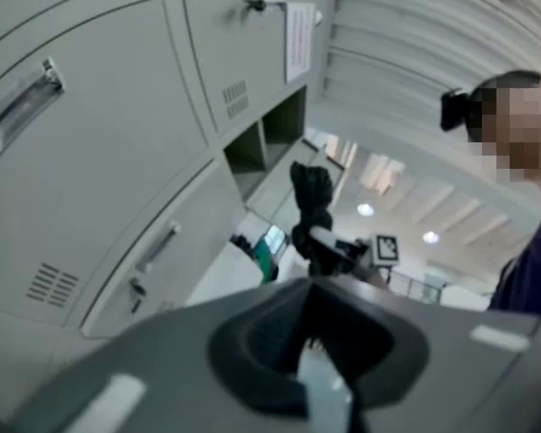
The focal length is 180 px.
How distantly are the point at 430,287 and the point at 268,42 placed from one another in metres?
7.872

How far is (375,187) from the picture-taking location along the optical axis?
15.334 feet

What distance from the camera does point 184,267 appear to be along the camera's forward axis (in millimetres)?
447

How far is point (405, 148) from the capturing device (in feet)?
3.953

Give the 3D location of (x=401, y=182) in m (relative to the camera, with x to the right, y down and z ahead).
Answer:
(3.371, -0.801, 3.853)

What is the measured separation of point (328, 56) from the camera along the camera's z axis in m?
1.169

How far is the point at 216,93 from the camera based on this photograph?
0.946ft

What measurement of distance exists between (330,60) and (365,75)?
0.349m

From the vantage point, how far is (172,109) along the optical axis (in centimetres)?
24.3

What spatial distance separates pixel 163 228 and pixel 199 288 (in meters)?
0.289

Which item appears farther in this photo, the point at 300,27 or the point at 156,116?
the point at 300,27

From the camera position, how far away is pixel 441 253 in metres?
4.419

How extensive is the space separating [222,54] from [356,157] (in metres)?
4.772

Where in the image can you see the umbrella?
[310,197]

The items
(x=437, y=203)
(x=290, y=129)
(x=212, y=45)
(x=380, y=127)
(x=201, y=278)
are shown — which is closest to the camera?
(x=212, y=45)

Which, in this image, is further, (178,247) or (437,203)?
(437,203)

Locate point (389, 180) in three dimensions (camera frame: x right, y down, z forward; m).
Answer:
(3.154, -0.905, 4.087)

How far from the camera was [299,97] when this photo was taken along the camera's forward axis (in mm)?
585
